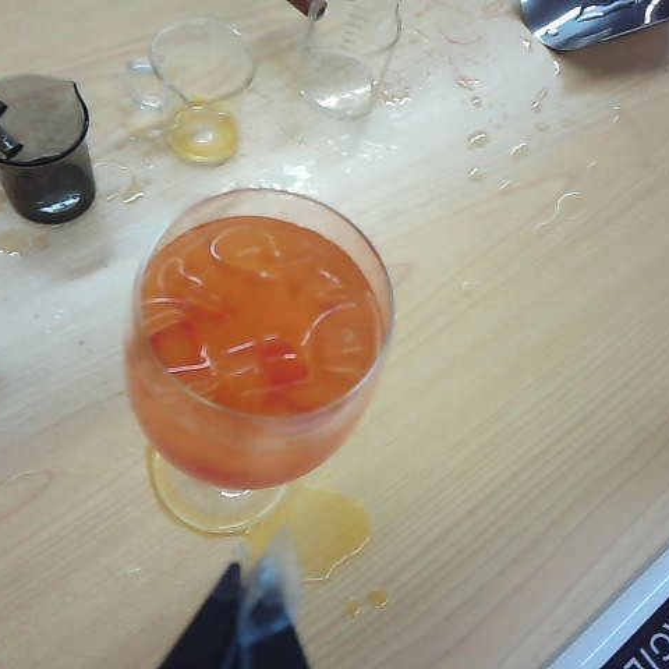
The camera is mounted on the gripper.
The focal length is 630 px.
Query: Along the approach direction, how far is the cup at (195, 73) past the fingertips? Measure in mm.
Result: 405 mm
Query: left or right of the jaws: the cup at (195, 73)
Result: left
